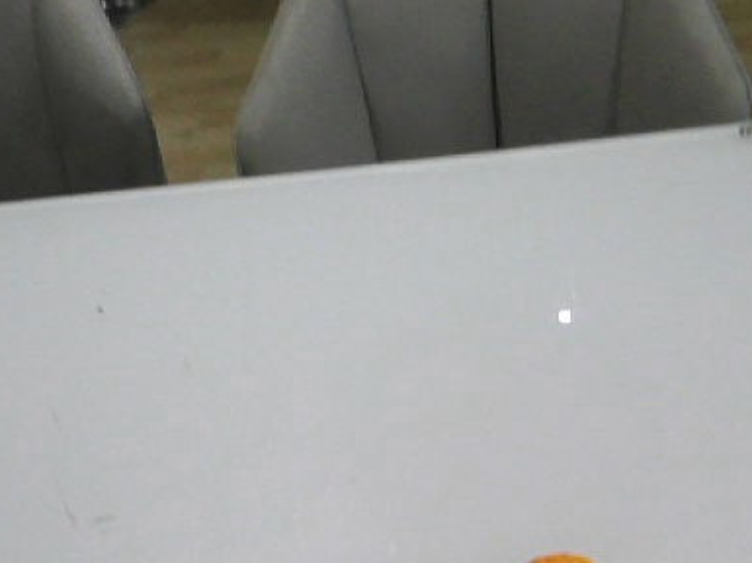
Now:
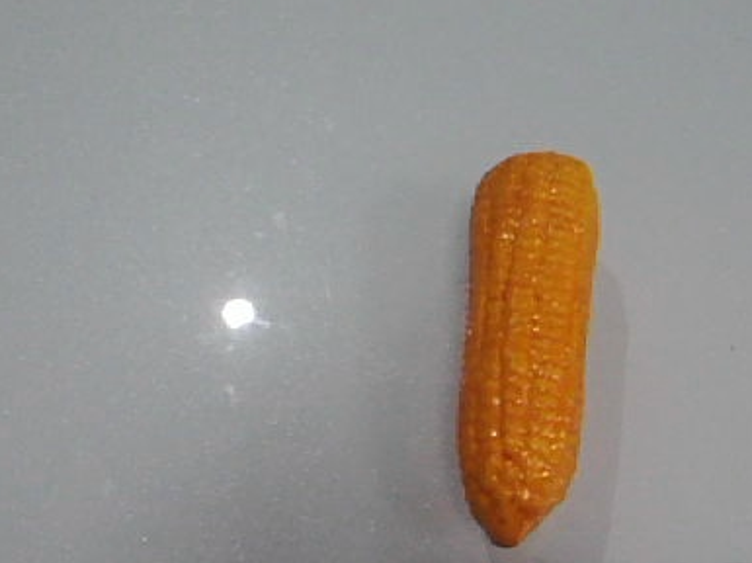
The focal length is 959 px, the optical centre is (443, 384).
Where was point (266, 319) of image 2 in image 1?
out of view
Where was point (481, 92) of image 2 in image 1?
[507, 512]
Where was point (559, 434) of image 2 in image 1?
out of view
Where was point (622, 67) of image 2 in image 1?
[612, 483]
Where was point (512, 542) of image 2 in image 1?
out of view
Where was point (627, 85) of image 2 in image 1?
[619, 495]
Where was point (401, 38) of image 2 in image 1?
[442, 477]
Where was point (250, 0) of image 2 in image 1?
[328, 462]
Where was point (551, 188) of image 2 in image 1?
out of view
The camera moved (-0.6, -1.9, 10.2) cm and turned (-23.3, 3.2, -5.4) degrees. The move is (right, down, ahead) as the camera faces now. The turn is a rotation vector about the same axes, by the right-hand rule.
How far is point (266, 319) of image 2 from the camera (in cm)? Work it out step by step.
Same point in image 1: out of view, so can't triangulate
Depth: about 34.7 cm
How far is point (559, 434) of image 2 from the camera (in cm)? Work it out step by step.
Same point in image 1: out of view, so can't triangulate
Depth: about 28.8 cm
